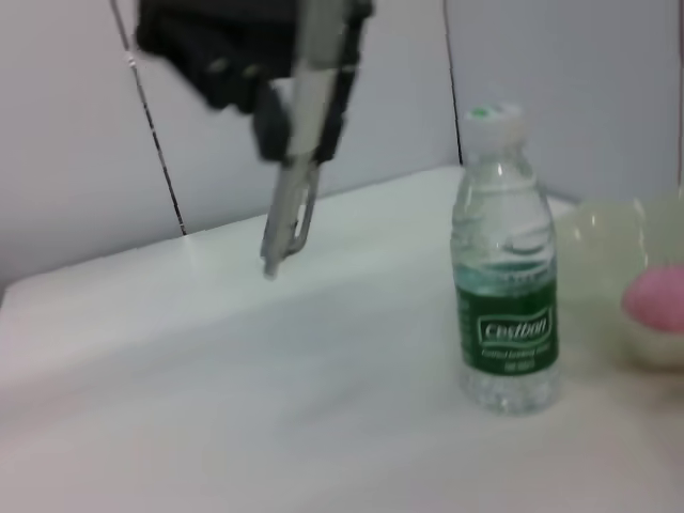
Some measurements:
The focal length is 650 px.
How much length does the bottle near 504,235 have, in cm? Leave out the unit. 18.0
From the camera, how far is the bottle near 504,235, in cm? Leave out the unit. 34.9
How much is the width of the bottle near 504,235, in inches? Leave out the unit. 2.2
